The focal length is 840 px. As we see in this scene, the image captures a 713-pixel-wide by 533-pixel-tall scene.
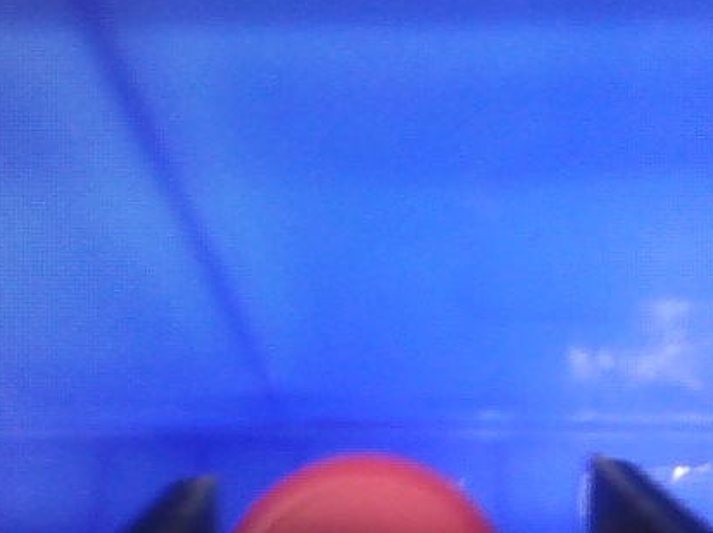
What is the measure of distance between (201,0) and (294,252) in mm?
45

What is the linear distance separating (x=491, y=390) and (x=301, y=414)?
0.041 m

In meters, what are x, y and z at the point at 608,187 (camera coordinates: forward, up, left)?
(0.106, 0.010, -0.032)

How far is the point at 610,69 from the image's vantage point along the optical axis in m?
0.089

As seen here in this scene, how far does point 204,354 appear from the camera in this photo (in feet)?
0.501

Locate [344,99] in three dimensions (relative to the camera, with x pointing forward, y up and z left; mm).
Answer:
(95, 19, 1)

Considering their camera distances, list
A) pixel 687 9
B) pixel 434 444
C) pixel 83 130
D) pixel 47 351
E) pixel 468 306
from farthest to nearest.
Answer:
1. pixel 434 444
2. pixel 47 351
3. pixel 468 306
4. pixel 83 130
5. pixel 687 9

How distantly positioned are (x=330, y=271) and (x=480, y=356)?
3.7 centimetres

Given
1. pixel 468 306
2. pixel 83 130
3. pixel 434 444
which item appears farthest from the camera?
pixel 434 444

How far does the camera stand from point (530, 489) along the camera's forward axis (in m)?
0.175

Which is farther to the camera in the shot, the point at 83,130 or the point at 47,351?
the point at 47,351

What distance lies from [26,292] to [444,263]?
0.066 m

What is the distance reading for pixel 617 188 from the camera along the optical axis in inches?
4.17

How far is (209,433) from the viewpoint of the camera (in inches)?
7.34

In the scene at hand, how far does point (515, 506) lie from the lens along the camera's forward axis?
0.173 metres

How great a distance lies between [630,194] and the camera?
0.106 metres

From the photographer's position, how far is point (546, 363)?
0.150m

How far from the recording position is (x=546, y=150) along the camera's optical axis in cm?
10.0

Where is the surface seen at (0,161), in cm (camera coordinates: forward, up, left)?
(10.8, 1.3, 4.4)

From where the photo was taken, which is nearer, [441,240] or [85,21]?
[85,21]

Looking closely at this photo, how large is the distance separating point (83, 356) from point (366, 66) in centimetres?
9.1

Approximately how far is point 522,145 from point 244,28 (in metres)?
0.035

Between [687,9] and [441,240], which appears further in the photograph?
[441,240]
